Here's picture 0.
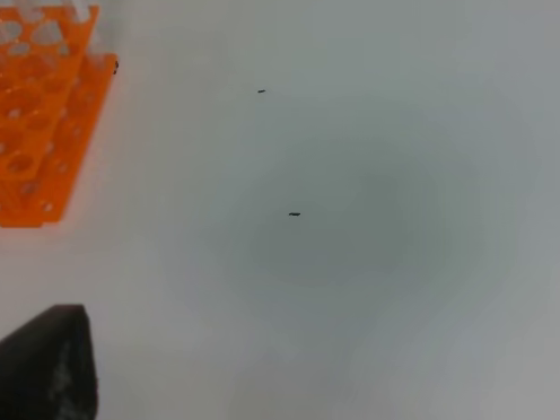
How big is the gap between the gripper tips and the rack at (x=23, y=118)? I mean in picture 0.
about 0.397 m

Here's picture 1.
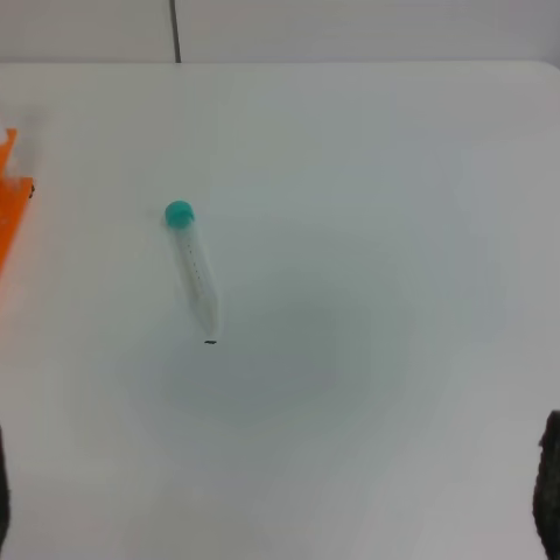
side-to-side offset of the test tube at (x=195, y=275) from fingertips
left by 0.039 m

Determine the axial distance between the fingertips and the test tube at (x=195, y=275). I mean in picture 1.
about 0.375 m

